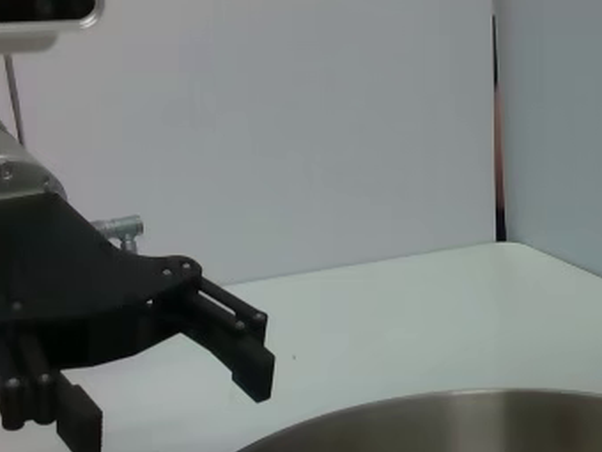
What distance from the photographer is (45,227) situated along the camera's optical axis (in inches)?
18.24

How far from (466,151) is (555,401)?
56.1 cm

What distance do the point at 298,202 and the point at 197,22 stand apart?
0.170 metres

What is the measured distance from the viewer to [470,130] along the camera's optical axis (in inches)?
37.95

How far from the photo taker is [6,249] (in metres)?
0.447

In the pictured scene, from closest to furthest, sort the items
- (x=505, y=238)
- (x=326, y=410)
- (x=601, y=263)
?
(x=326, y=410) < (x=601, y=263) < (x=505, y=238)

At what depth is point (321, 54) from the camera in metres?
0.903

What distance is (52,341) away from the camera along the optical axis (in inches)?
15.60

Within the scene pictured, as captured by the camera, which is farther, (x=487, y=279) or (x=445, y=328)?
(x=487, y=279)

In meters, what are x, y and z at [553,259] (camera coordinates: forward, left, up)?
(0.935, -0.223, -0.029)

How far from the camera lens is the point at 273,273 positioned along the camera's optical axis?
0.933m

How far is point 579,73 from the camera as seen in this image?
84.9 cm

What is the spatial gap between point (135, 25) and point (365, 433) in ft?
1.651

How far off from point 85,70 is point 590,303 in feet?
1.390

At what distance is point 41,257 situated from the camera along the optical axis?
17.30 inches

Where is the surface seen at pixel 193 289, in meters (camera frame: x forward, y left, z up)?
(0.425, 0.042, -0.025)

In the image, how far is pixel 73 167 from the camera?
2.822 feet

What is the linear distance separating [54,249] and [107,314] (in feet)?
0.193

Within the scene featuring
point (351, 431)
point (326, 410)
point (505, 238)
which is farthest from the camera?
point (505, 238)

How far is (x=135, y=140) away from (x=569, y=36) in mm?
354

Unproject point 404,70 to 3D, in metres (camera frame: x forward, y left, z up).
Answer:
(0.929, -0.089, 0.134)

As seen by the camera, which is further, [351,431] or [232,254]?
[232,254]

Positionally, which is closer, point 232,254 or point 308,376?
point 308,376
